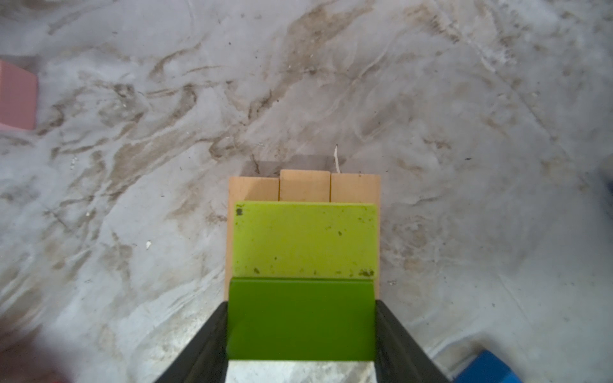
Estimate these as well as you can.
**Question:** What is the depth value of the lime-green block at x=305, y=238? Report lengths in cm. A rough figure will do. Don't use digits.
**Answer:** Nine centimetres

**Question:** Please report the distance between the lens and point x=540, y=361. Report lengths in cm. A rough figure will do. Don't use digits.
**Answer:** Twelve centimetres

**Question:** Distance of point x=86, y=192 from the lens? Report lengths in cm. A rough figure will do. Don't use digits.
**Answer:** Twelve centimetres

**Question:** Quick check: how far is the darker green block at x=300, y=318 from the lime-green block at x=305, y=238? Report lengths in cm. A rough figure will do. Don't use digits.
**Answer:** Three centimetres

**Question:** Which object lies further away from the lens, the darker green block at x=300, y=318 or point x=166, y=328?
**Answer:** Point x=166, y=328

